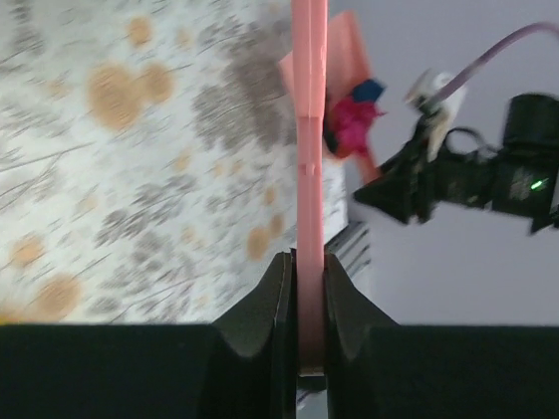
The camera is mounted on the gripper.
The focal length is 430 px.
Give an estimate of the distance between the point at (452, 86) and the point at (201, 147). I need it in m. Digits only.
0.242
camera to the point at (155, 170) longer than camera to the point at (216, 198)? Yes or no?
no
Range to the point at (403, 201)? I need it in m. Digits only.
0.461
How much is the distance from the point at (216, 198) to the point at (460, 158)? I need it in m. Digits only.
0.248
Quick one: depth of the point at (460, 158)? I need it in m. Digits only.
0.424
